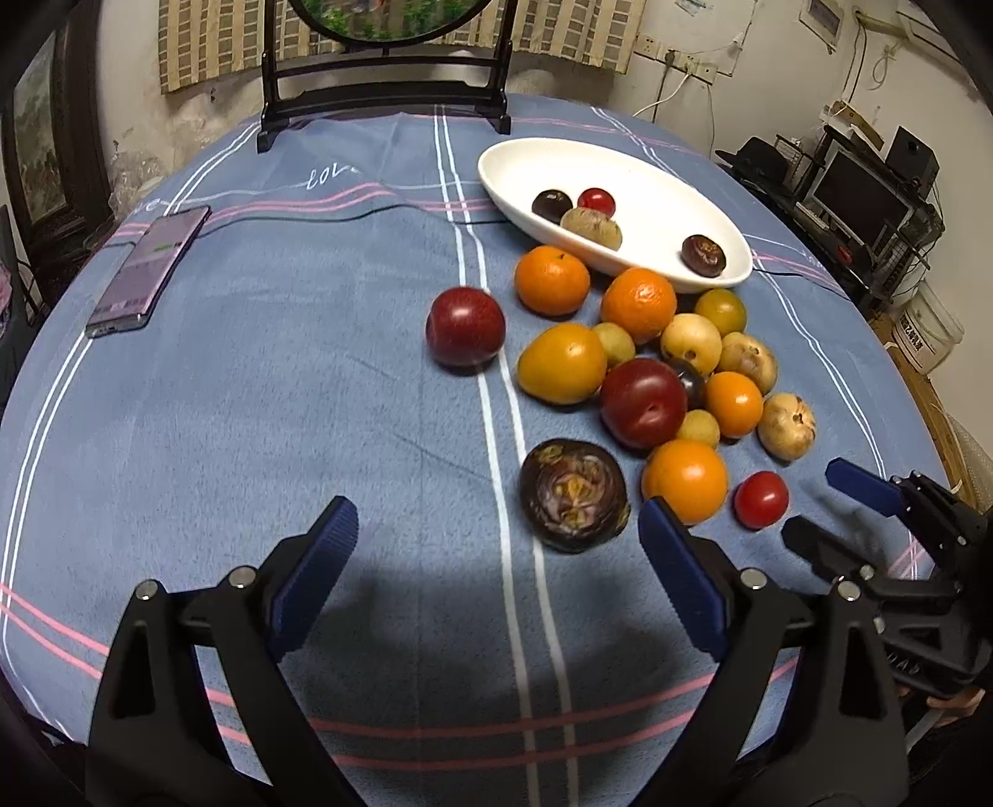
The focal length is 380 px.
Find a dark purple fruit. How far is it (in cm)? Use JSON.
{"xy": [575, 495], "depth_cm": 13.3}
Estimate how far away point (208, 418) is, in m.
0.149
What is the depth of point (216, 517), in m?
0.124
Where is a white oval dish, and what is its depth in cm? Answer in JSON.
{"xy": [658, 187], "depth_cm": 35.1}
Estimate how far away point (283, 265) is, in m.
0.217
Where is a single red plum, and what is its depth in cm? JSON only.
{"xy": [466, 326], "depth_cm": 16.7}
